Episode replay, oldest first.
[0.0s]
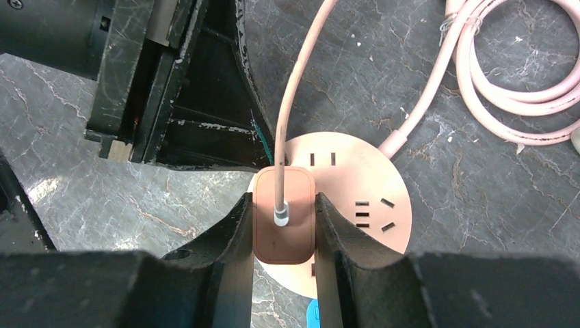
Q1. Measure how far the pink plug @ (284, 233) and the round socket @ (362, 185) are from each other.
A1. Approximately 6.8 cm.

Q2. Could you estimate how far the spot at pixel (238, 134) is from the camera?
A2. Around 15.1 cm.

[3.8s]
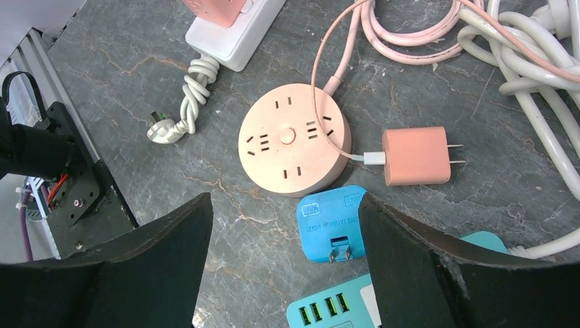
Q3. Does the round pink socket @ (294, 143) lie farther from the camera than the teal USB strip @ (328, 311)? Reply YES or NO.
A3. YES

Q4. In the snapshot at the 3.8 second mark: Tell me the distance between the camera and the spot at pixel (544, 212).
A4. 20.3 cm, roughly.

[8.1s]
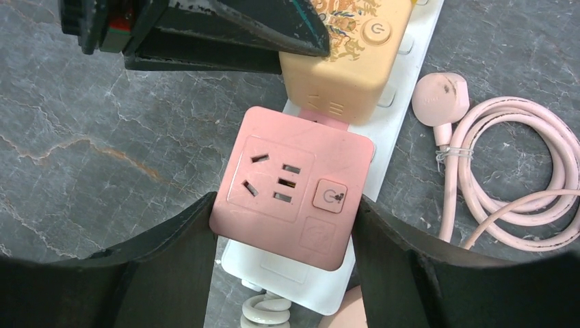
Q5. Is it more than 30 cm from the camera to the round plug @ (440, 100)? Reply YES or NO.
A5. NO

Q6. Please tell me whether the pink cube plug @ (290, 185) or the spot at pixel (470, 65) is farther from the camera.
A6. The spot at pixel (470, 65) is further away.

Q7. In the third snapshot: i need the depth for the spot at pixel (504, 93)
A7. The depth is 22.3 cm.

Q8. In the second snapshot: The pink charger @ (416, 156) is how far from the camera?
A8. Its depth is about 21.3 cm.

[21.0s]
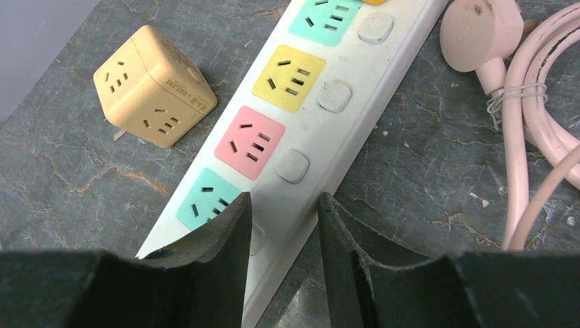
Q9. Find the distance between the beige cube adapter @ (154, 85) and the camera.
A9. Depth: 18.5 cm.

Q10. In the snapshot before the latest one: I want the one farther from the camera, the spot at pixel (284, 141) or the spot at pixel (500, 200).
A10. The spot at pixel (500, 200), by depth.

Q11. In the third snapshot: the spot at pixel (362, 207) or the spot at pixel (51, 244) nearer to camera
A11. The spot at pixel (362, 207).

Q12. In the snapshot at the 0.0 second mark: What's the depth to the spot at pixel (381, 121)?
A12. Approximately 20.2 cm.

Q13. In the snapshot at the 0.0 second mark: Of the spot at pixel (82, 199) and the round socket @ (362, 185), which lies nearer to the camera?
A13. The round socket @ (362, 185), by the look of it.

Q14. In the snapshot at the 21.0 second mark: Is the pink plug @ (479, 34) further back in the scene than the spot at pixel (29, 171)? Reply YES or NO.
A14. NO

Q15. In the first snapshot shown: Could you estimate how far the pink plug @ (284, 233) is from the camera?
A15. I'd estimate 12.7 cm.

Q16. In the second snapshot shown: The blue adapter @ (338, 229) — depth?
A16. 23.8 cm or so.

